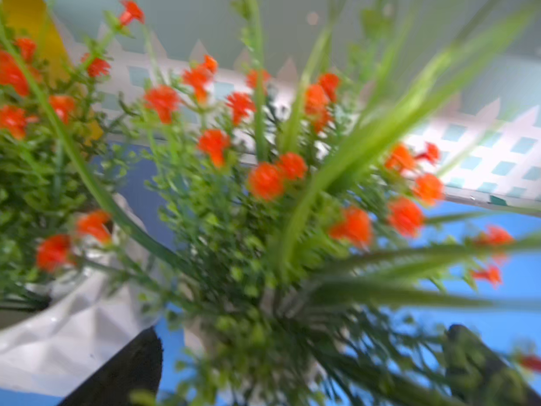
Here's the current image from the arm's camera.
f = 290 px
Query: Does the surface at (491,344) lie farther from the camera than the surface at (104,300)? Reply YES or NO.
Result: YES
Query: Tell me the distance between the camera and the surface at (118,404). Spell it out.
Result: ninety millimetres
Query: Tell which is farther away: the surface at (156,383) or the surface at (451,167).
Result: the surface at (451,167)
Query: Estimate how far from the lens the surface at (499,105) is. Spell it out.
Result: three hundred eighty-five millimetres
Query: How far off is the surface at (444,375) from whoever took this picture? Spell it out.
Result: eighty-three millimetres
